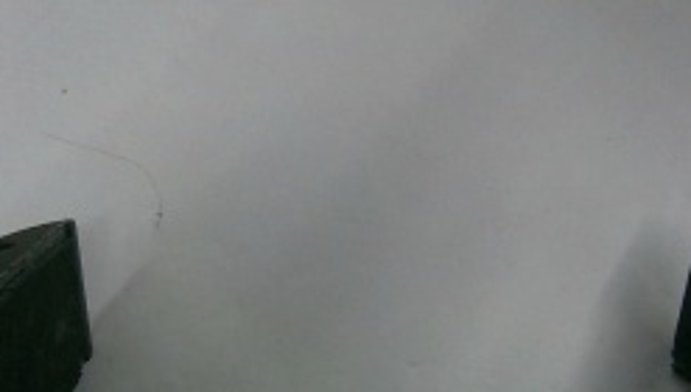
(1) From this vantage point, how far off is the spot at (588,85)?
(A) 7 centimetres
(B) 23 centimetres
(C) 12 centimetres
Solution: C
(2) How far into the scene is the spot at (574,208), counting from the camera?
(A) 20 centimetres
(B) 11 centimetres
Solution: B
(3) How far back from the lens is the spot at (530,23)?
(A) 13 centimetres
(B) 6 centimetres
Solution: A
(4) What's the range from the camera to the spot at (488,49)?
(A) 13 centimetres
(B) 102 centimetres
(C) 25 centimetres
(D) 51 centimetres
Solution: A
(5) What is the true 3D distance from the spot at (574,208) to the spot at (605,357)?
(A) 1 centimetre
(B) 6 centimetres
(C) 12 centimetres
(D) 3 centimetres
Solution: D
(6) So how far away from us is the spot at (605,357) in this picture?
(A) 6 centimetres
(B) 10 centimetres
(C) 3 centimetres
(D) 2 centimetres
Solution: B
